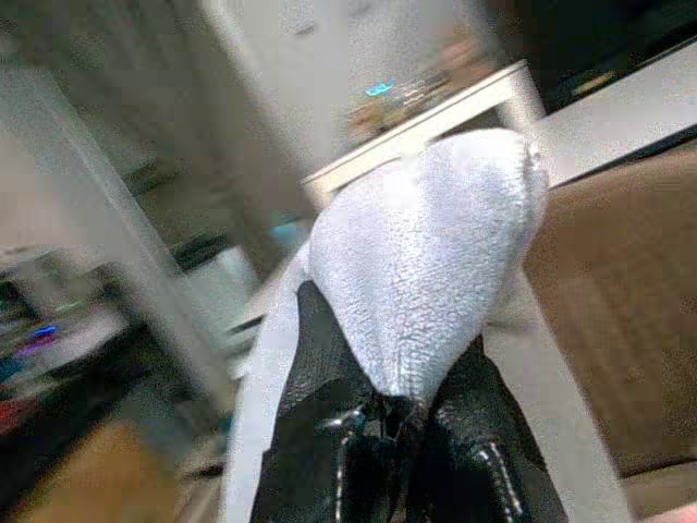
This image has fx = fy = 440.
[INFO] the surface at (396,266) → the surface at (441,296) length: 0.3 in
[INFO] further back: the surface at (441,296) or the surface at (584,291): the surface at (584,291)
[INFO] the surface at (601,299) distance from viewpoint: 22.5 in
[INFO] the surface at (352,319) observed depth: 2.6 in
